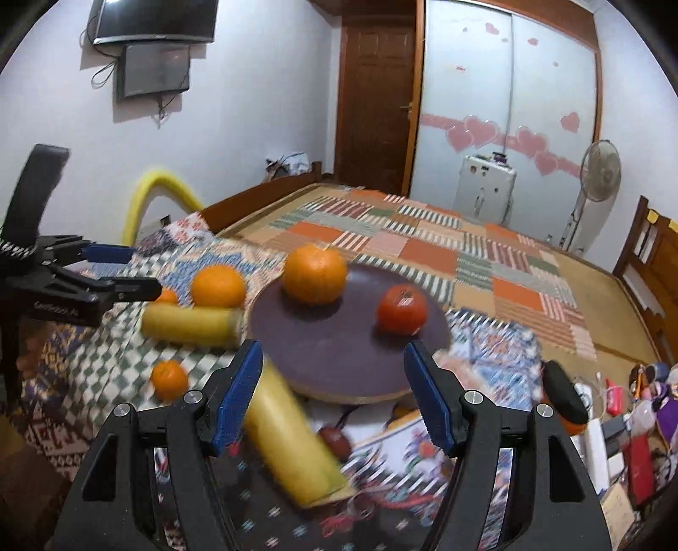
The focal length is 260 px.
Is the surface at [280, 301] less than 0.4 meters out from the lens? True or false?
true
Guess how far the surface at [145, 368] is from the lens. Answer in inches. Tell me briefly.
Measured from the camera, the surface at [145, 368] is 7.7 inches away.
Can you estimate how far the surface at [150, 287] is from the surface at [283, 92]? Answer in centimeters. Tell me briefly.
The estimated distance from the surface at [150, 287] to the surface at [283, 92] is 216.7 centimeters.
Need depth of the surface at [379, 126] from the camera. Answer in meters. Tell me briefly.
The estimated depth of the surface at [379, 126] from the camera is 2.295 meters.
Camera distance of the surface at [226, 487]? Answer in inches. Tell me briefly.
The camera sees the surface at [226, 487] at a depth of 4.9 inches.
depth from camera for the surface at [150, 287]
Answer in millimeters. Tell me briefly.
Seen from the camera, the surface at [150, 287] lies at a depth of 164 millimeters.
